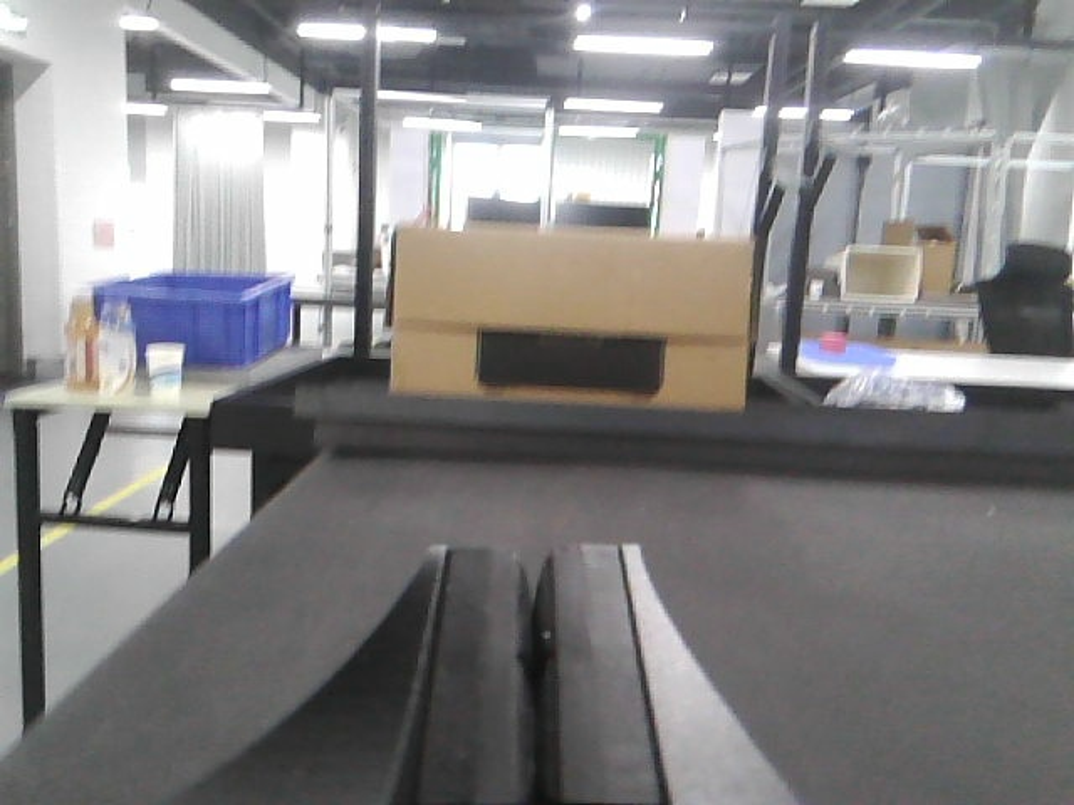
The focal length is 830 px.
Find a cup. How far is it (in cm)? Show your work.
Location: (161, 356)
Edges: (165, 342), (165, 396)
Span in pixels = 396 - 342 = 54 px
Actual span ≈ 9.1 cm
Depth = focal length · actual span / span in pixels = 830 · 9.1 / 54 = 139.9 cm
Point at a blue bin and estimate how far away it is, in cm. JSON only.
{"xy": [232, 319], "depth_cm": 146.5}
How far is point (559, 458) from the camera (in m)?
1.011
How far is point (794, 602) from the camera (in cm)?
62.7
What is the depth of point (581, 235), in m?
1.061
